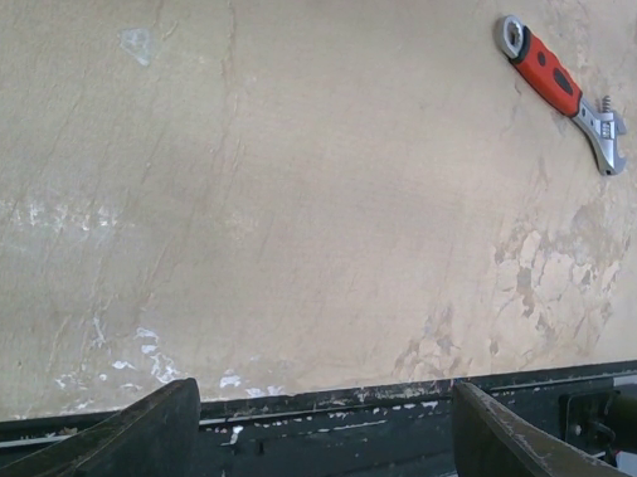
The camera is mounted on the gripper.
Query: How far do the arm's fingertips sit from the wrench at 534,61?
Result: 44.1 cm
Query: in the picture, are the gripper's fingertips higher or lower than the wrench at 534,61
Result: lower
